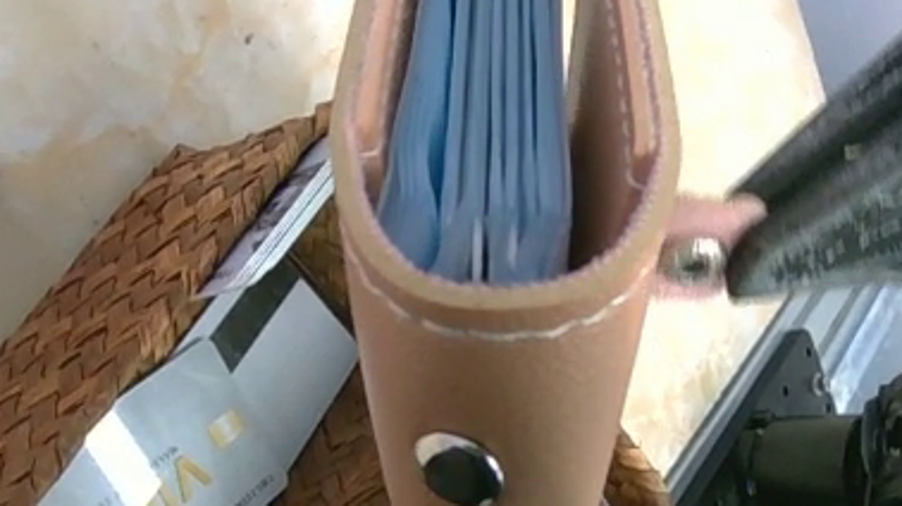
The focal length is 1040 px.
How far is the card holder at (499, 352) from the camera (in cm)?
6.8
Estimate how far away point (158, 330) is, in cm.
21.2
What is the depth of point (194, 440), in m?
0.299
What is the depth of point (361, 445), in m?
0.317
